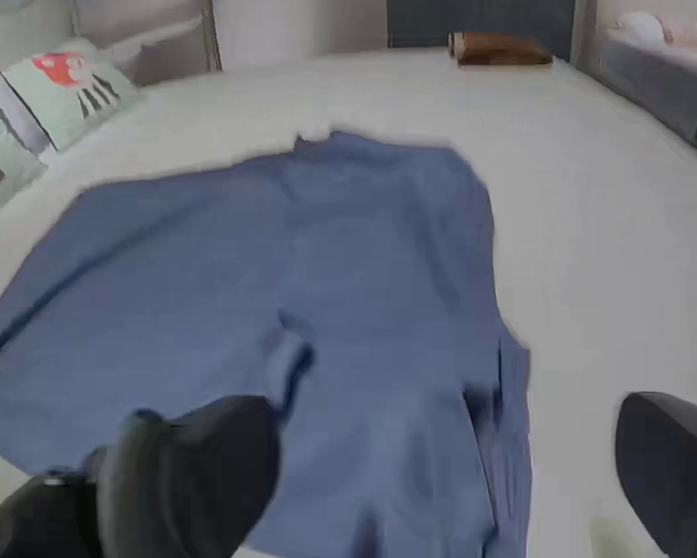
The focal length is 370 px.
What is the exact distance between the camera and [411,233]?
1.072 ft

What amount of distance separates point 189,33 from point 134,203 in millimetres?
2467

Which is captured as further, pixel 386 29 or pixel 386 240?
pixel 386 29

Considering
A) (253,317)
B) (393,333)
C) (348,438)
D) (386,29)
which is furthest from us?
(386,29)

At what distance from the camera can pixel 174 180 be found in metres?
0.521

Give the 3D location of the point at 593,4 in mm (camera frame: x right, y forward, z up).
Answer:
(1645, 1757, 1975)

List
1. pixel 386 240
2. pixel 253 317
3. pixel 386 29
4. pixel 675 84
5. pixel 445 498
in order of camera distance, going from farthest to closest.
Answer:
1. pixel 386 29
2. pixel 675 84
3. pixel 386 240
4. pixel 253 317
5. pixel 445 498

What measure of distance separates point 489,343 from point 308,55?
2891 mm

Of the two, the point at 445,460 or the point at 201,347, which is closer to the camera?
the point at 445,460

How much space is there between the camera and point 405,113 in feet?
1.968

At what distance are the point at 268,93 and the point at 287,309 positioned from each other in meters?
0.733

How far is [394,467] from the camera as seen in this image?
18.6 centimetres

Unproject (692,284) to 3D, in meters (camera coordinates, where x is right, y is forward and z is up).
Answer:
(0.287, 0.224, -0.017)

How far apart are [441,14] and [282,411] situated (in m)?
2.869

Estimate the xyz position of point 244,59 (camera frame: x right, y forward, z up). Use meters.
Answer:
(-0.910, 2.568, 1.635)

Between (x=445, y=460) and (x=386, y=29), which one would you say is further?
(x=386, y=29)

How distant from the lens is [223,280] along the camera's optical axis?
1.091ft

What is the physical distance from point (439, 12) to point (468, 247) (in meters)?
2.721

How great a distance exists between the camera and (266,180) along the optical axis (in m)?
0.460

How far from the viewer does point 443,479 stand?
0.581 ft

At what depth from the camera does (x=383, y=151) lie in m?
0.452

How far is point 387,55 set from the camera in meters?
1.059

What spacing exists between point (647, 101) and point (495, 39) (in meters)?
1.461
